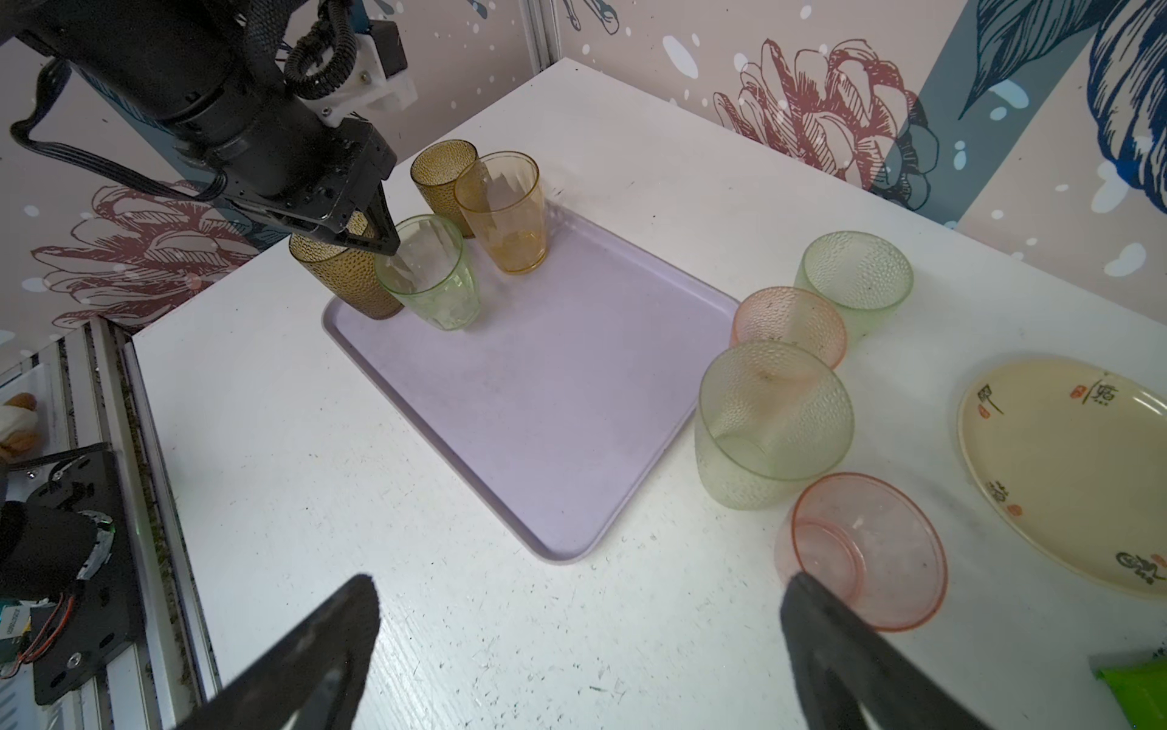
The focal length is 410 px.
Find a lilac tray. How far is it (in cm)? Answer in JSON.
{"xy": [536, 390], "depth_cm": 37.7}
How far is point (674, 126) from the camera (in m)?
0.541
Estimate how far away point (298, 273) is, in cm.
50.4
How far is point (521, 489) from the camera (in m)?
0.334
